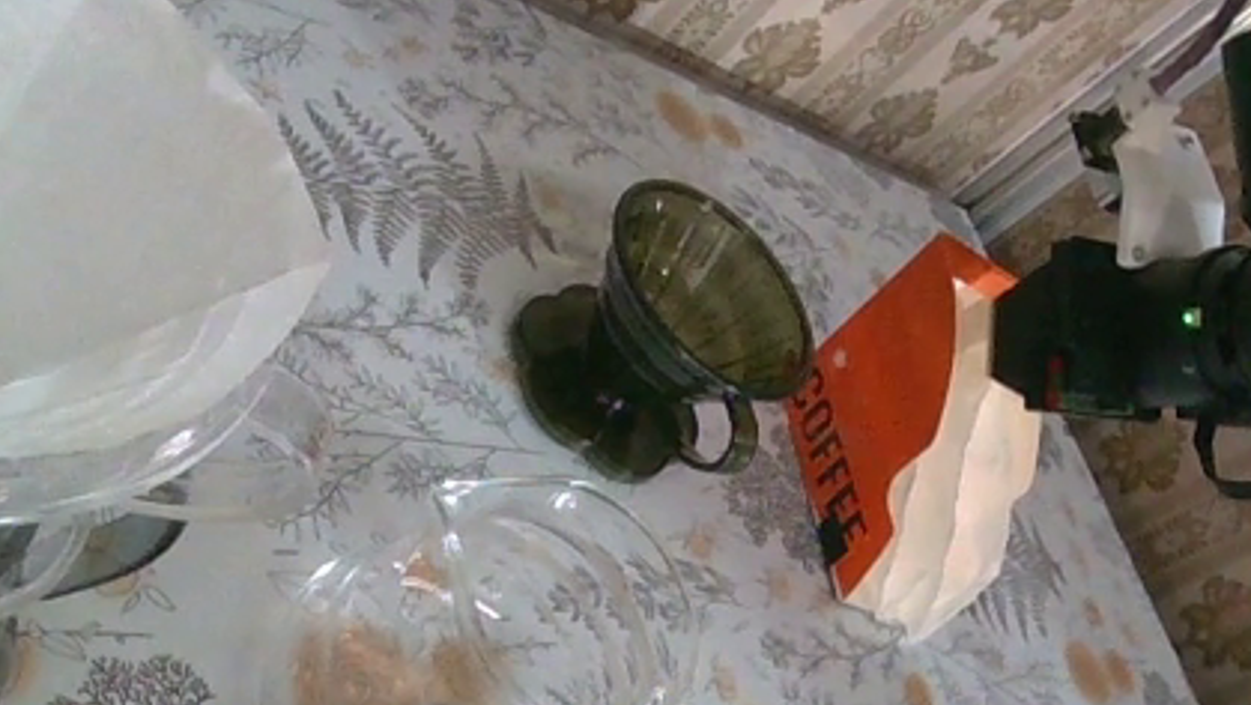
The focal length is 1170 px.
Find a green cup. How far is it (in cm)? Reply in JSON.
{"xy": [604, 345], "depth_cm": 46.2}
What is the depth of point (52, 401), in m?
0.190
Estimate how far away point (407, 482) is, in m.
0.413
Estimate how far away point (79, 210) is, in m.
0.198
